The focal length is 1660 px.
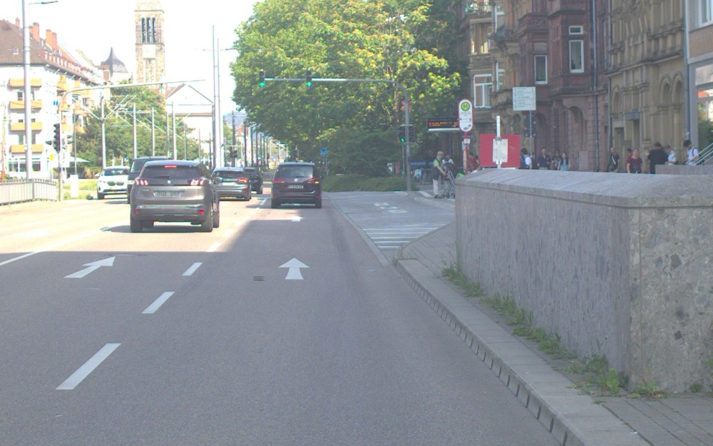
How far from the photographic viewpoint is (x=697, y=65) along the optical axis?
2232 inches

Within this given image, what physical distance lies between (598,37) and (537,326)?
6048 centimetres

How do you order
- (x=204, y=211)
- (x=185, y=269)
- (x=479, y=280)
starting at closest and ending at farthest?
(x=479, y=280) < (x=185, y=269) < (x=204, y=211)

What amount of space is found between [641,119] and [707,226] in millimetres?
55259

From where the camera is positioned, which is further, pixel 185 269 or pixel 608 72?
pixel 608 72

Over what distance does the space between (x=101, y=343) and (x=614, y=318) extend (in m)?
5.22

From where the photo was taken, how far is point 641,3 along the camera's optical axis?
64272mm

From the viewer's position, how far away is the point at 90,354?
44.8ft

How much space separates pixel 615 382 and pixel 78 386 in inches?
145

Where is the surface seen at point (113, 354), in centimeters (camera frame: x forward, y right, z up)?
(1366, -200, -107)

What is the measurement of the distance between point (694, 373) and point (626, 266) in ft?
2.97

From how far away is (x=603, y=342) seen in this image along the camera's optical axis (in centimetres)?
1140

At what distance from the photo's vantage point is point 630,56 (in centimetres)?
6840

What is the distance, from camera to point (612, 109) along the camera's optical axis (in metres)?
72.3

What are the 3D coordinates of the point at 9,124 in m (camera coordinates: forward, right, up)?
(64.08, -13.42, 3.76)

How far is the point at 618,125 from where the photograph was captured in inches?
2830

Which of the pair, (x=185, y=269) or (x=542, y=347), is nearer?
(x=542, y=347)

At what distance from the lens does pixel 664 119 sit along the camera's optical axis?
6074 cm

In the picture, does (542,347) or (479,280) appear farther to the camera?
(479,280)

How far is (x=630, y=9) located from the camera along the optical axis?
68431mm

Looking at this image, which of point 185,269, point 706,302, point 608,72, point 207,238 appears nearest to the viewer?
point 706,302

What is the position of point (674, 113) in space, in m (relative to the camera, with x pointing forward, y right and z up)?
(60.09, 11.49, 3.93)

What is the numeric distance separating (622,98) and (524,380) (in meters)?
60.0
